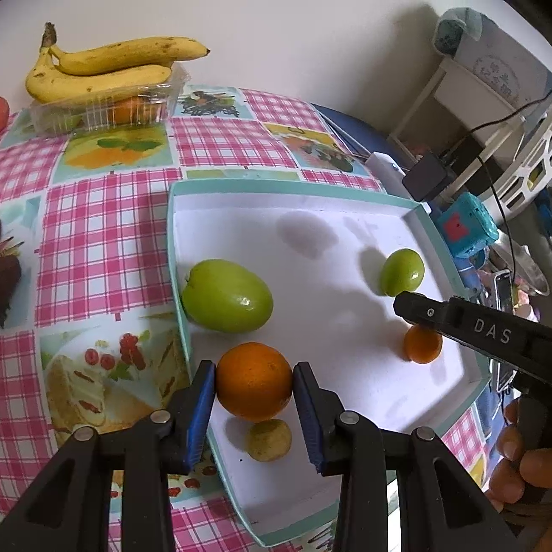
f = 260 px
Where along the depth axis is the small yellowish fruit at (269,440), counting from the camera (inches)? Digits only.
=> 4.8
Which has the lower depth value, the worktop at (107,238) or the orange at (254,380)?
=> orange
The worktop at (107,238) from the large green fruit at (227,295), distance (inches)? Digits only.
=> 4.2
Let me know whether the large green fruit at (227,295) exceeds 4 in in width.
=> no
